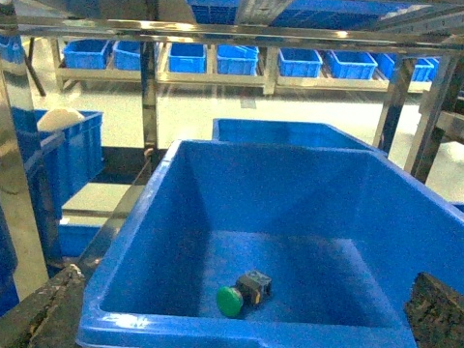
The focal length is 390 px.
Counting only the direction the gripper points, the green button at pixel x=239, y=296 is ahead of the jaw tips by 27.8 centimetres.
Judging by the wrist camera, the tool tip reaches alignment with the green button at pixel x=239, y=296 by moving down.
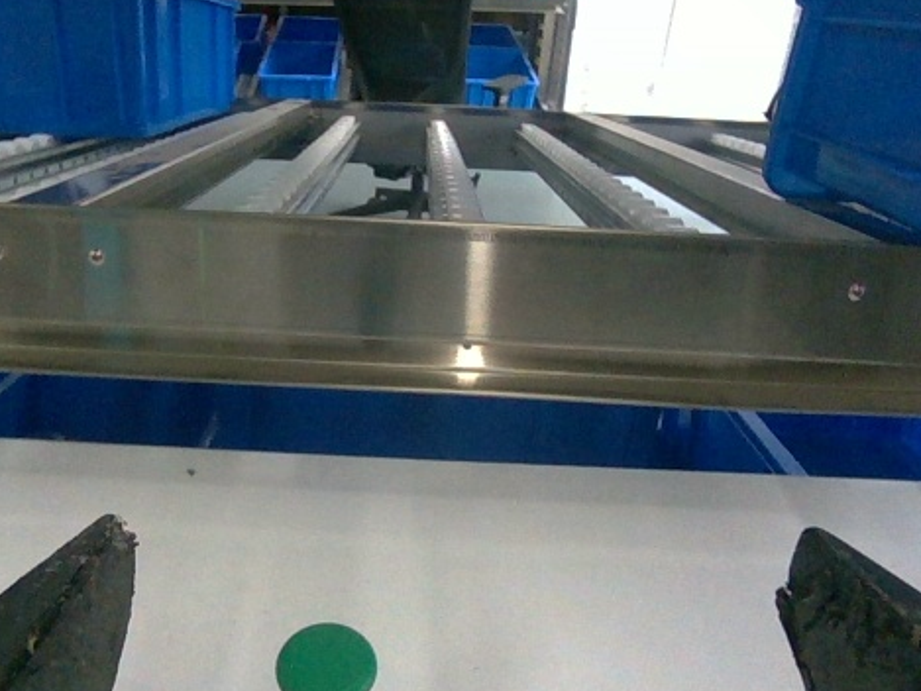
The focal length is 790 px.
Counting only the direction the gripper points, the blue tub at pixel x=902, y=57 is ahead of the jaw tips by 36.4 centimetres.
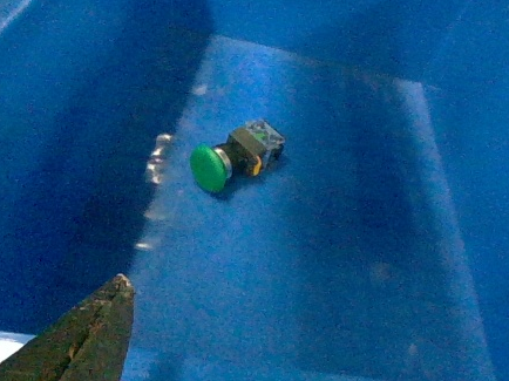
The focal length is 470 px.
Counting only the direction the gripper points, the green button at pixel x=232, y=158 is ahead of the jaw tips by 25.8 centimetres.
